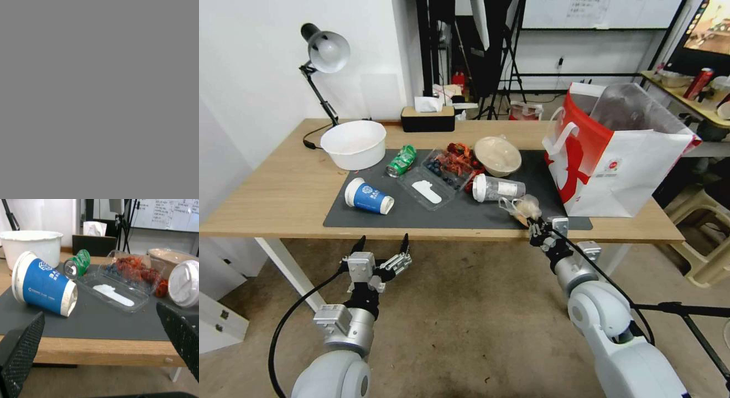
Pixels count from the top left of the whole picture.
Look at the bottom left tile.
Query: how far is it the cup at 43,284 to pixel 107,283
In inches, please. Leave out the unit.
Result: 8.6
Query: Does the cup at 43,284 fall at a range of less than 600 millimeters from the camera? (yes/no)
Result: Yes.
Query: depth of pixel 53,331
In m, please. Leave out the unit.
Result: 0.240
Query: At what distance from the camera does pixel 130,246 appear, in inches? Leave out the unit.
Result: 111.0
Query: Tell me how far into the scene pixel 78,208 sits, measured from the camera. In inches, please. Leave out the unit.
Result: 30.8
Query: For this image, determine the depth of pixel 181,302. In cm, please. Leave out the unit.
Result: 34.2
